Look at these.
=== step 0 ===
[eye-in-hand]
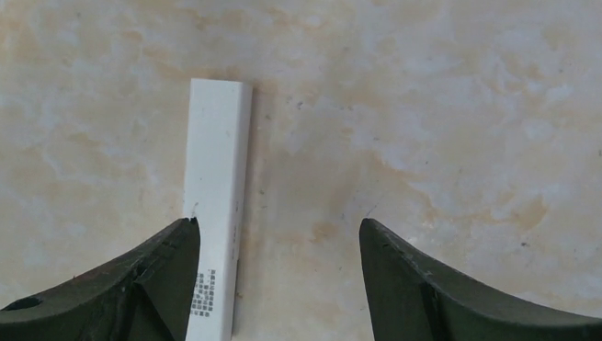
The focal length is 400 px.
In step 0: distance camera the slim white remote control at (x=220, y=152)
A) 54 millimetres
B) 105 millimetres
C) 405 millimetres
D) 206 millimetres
D)
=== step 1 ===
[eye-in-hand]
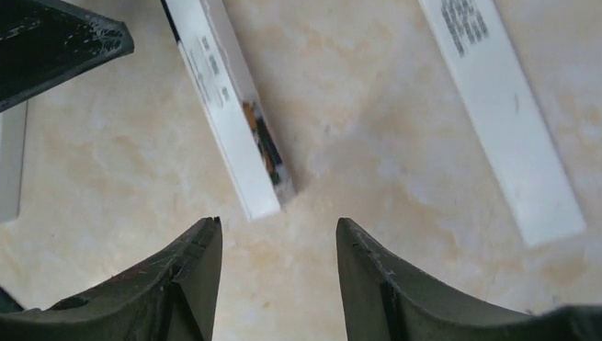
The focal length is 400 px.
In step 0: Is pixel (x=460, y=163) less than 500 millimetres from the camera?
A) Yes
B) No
A)
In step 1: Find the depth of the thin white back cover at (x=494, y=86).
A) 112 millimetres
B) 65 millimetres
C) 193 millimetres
C)
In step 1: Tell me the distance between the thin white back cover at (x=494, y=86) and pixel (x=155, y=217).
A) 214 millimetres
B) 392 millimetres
A)
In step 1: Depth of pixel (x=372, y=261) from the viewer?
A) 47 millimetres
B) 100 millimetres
B)
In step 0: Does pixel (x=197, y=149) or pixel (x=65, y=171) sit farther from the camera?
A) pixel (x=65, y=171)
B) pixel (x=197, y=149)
A)
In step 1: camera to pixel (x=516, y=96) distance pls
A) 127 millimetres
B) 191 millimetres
B)
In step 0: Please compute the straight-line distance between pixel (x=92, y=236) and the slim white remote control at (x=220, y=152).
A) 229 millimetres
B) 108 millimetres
B)
